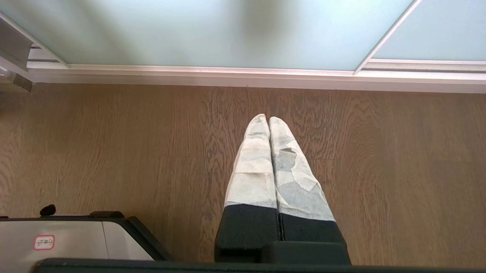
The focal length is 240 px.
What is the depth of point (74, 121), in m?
0.747
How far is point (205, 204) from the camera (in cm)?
69.3
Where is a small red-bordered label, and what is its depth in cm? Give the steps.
Location: (44, 242)
Edge pixels: (33, 242), (54, 242)
Size in pixels = 54 − 33 = 21 px
Actual size ≈ 3.5 cm
Distance = focal length × actual size / size in pixels = 240 × 3.5 / 21 = 40.0 cm
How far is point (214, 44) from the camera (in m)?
0.604
